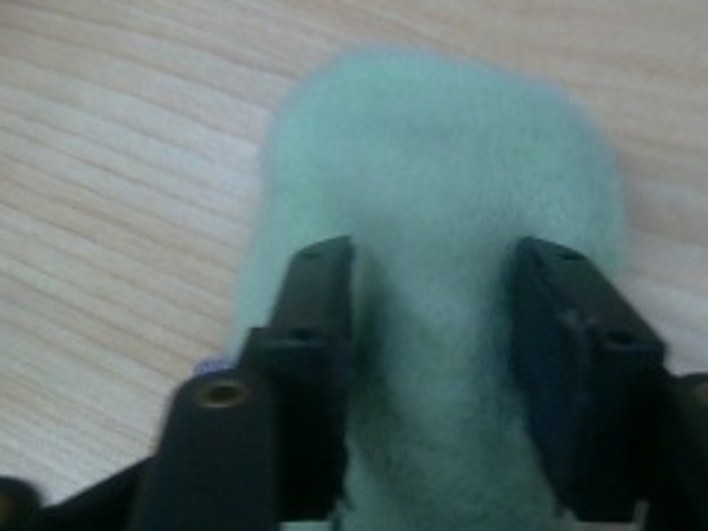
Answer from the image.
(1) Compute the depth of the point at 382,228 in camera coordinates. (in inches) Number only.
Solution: 3.9
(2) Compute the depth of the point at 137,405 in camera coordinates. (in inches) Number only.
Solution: 5.1
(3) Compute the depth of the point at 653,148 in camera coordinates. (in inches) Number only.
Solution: 5.2
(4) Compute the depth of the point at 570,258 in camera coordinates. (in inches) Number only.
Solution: 3.5
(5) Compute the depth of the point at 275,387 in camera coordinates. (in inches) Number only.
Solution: 2.8
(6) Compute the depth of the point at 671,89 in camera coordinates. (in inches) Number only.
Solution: 5.4
